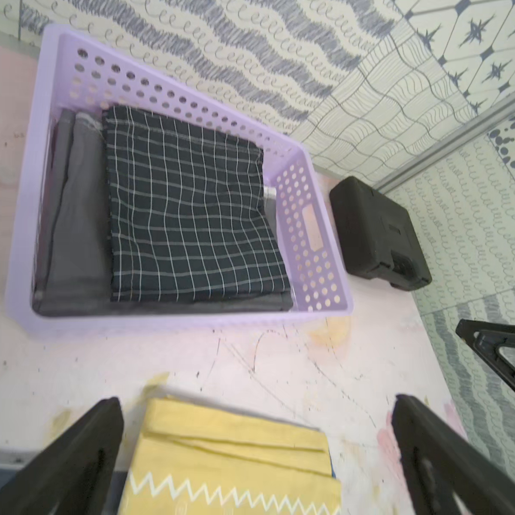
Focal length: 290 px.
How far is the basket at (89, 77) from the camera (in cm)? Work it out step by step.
Actual span ~ 33.0 cm
Edges: (20, 177), (328, 215)
Apparent span = sqrt((328 - 20)**2 + (215 - 177)**2) = 310 px
Depth = focal length * actual span / apparent span = 290 * 33.0 / 310 = 30.9 cm
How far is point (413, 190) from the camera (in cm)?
74.9
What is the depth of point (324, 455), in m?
0.329
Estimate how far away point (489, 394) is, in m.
0.606
